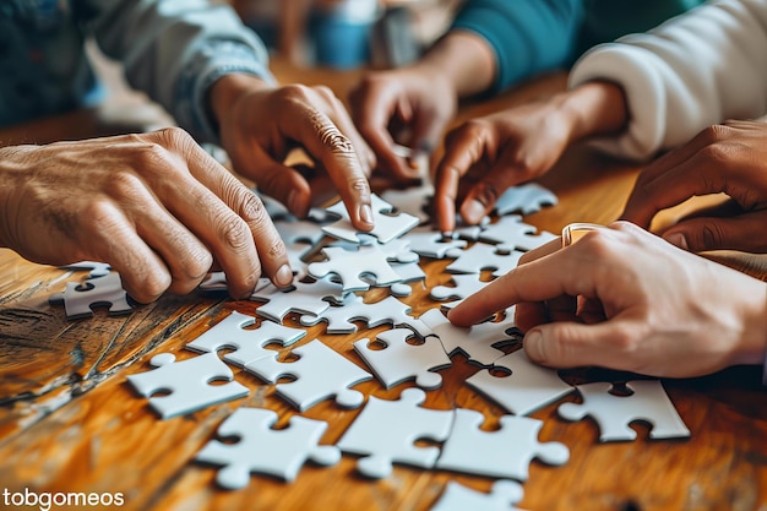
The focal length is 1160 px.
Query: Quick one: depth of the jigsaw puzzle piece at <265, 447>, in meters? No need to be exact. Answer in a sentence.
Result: In camera coordinates, the jigsaw puzzle piece at <265, 447> has a depth of 0.50 m.
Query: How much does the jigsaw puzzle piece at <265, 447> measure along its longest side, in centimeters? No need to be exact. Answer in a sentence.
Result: From one end to the other, the jigsaw puzzle piece at <265, 447> is roughly 6 cm.
